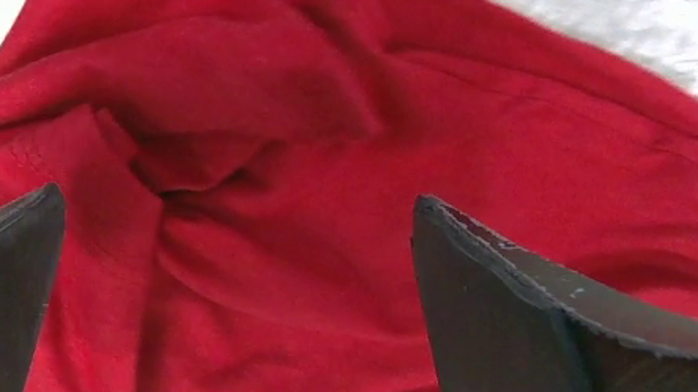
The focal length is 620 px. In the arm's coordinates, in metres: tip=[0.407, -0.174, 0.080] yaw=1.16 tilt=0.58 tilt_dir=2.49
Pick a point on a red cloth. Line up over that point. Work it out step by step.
Red cloth: pixel (240, 90)
Going straight down, the gripper lands at: (219, 137)
Error right in the picture ≈ 0.006 m
Error up in the picture ≈ 0.016 m
Picture right, in the arm's axes = (cos(yaw), sin(yaw)) = (cos(1.16), sin(1.16)) = (0.399, 0.917)
Picture up, in the arm's axes = (-sin(yaw), cos(yaw)) = (-0.917, 0.399)
Move = error right × picture right + error up × picture up = 0.006 × (0.399, 0.917) + 0.016 × (-0.917, 0.399) = (-0.012, 0.012) m
Target = tip + move = (0.407, -0.174) + (-0.012, 0.012) = (0.395, -0.162) m
Distance to move = √((-0.012)² + 0.012²) = 0.017 m
Lined up before moving (within 0.02 m)? 0.017 < 0.02, so yes
